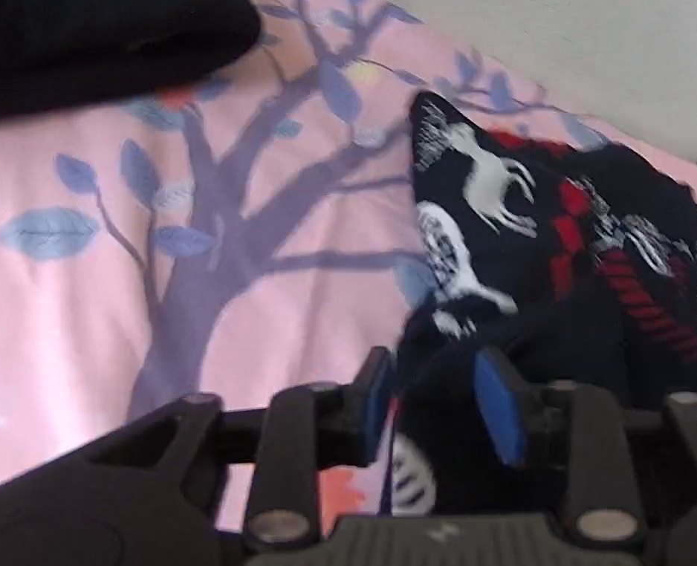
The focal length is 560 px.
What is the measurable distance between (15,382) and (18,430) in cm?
1.6

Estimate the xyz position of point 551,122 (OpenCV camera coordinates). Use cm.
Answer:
(15.1, -12.0, 38.2)

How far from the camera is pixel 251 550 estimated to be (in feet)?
0.198

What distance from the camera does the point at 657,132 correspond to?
422 millimetres

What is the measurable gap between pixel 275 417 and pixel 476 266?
14.7 cm

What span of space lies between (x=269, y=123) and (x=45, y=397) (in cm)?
17.2

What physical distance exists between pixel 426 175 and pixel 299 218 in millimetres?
61

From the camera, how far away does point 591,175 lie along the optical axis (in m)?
0.306

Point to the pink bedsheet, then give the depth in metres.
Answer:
(21, 182), 0.196 metres

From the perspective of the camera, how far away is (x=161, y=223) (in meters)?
0.213

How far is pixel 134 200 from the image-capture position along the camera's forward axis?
211mm

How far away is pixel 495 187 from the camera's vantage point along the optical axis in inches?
10.13

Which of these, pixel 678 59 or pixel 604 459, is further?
pixel 678 59

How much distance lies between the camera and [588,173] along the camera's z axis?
12.04 inches

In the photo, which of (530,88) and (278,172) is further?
(530,88)

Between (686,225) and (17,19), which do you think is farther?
(686,225)

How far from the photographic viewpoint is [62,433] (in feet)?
0.509

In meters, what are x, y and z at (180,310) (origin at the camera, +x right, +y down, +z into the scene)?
(-0.062, 0.011, 0.196)
